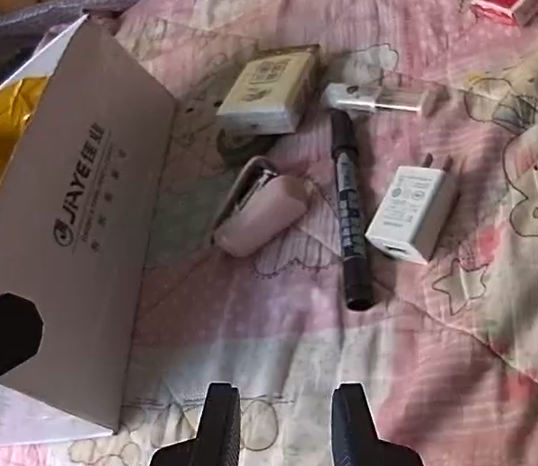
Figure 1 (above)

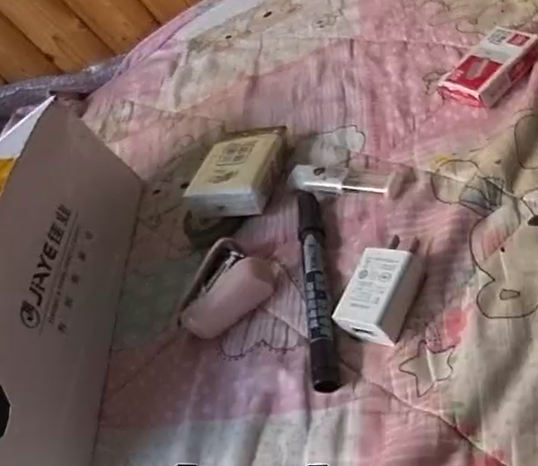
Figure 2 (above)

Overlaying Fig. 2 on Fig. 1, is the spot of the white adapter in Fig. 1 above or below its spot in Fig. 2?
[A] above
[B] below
A

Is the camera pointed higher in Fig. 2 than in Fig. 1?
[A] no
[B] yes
B

